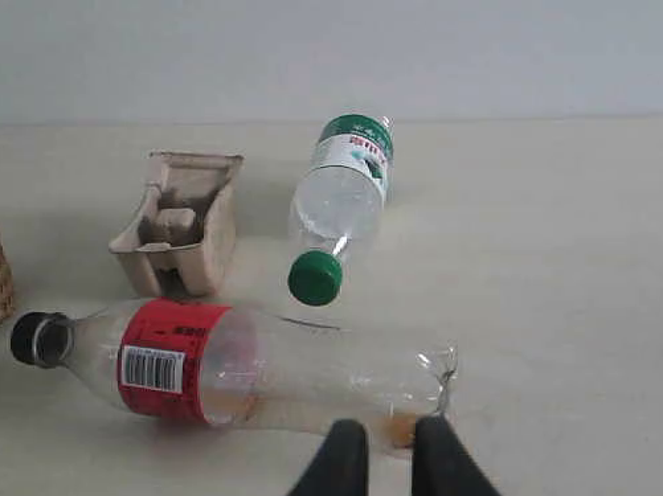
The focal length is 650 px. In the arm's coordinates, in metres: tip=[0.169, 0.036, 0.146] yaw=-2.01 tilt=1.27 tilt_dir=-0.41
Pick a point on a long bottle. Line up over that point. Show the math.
Long bottle: pixel (237, 372)
Spot straight below the gripper: below the picture
Error right in the picture ≈ -0.091 m
Error up in the picture ≈ 0.175 m
Picture right, in the arm's axes = (cos(yaw), sin(yaw)) = (cos(-2.01), sin(-2.01)) = (-0.425, -0.905)
Picture up, in the arm's axes = (-sin(yaw), cos(yaw)) = (0.905, -0.425)
Move = error right × picture right + error up × picture up = -0.091 × (-0.425, -0.905) + 0.175 × (0.905, -0.425) = (0.197, 0.008) m
New position = tip + move = (0.169, 0.036) + (0.197, 0.008) = (0.366, 0.044) m
Distance to move = √(0.197² + 0.008²) = 0.197 m
Lined up before moving (within 0.02 m)? 0.197 ≥ 0.02, so no
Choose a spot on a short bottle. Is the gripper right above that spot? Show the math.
Short bottle: pixel (339, 204)
Spot straight below the gripper: below the picture
Error right in the picture ≈ -0.043 m
Error up in the picture ≈ 0.316 m
Picture right, in the arm's axes = (cos(yaw), sin(yaw)) = (cos(-2.01), sin(-2.01)) = (-0.425, -0.905)
Picture up, in the arm's axes = (-sin(yaw), cos(yaw)) = (0.905, -0.425)
Move = error right × picture right + error up × picture up = -0.043 × (-0.425, -0.905) + 0.316 × (0.905, -0.425) = (0.304, -0.095) m
New position = tip + move = (0.169, 0.036) + (0.304, -0.095) = (0.473, -0.059) m
Distance to move = √(0.304² + (-0.095)²) = 0.318 m
Lined up (within 0.02 m)? 0.318 ≥ 0.02, so no
